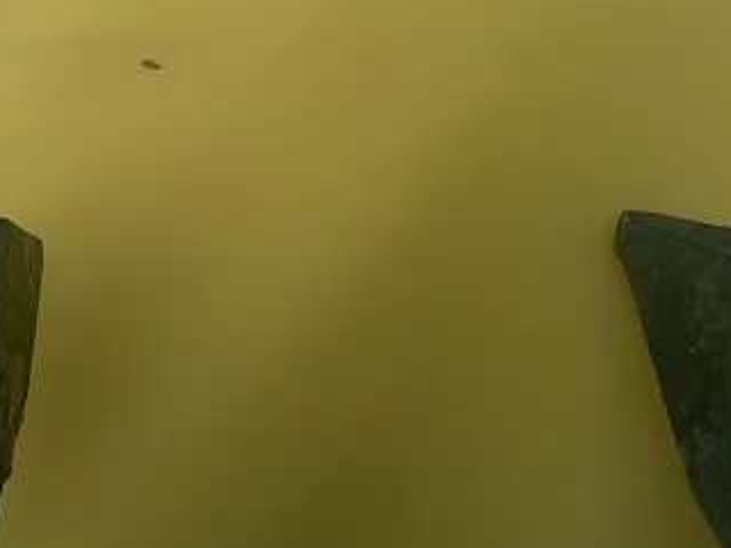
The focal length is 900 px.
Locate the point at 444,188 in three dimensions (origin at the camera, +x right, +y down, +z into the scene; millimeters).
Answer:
(9, -10, 109)

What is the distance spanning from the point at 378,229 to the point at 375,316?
11mm

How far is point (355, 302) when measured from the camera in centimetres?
10.5

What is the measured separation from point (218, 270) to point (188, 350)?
1.0 cm

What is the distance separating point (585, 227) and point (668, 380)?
19 millimetres

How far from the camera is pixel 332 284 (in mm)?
106

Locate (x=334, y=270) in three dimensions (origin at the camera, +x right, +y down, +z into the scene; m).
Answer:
(-0.004, -0.001, 0.107)

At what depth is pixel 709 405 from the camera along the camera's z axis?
88 millimetres

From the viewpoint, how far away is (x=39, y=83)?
118 millimetres

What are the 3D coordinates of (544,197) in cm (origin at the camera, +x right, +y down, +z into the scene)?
(2.1, -0.9, 10.9)

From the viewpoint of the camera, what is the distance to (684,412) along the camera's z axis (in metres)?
0.093

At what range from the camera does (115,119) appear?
0.115 meters

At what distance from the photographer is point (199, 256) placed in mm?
107

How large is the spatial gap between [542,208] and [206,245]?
40mm

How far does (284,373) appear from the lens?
101 millimetres

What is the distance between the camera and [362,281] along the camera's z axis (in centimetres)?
10.6

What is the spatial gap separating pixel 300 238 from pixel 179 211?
1.6cm
